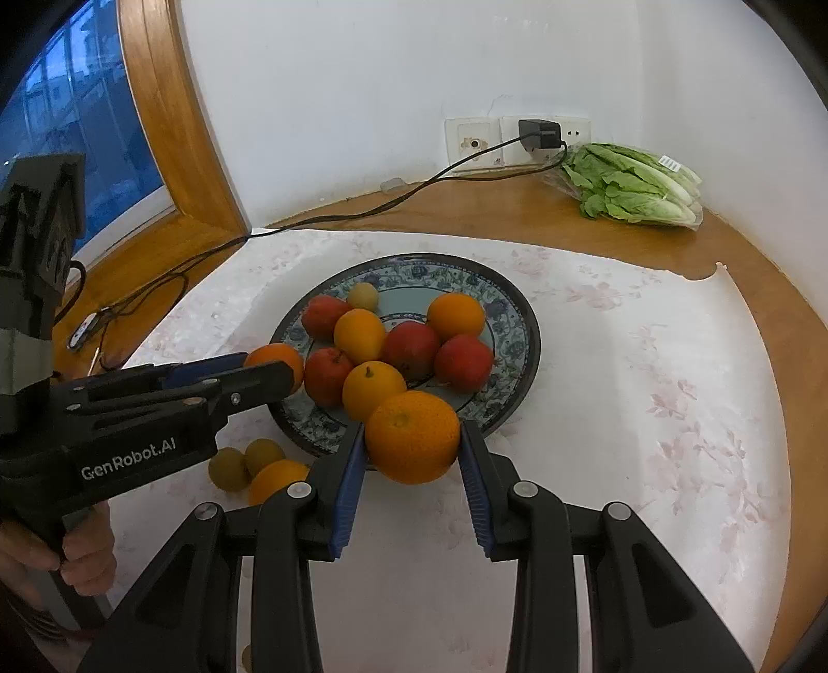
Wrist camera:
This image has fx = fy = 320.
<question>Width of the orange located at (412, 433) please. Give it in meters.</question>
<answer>About 0.033 meters across.</answer>
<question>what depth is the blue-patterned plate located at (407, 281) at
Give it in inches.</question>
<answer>Its depth is about 9.8 inches.</answer>
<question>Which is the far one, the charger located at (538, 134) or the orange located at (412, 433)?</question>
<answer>The charger is further.</answer>
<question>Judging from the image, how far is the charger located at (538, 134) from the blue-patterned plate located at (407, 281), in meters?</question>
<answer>They're about 0.314 meters apart.</answer>
